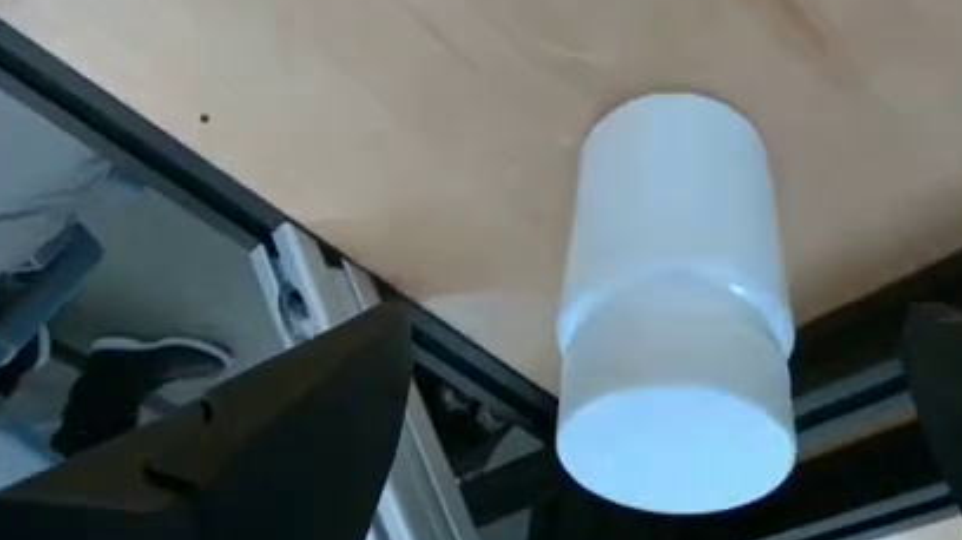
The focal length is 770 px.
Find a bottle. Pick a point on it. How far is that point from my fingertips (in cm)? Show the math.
Where the fingertips would meet: pixel (654, 332), depth ≈ 10.9 cm
Bottle: pixel (677, 305), depth ≈ 12.5 cm
Forward = object depth - fingertip depth = 12.5 - 10.9 = 1.6 cm
Right of the fingertips ≈ 0.5 cm
Down from the fingertips ≈ -0.2 cm
Distance = sqrt(forward^2 + right^2 + down^2) = sqrt(1.6^2 + 0.5^2 + (-0.2)^2) = 1.7 cm
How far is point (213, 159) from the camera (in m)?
0.187
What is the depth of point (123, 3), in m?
0.159
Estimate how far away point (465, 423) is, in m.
0.214
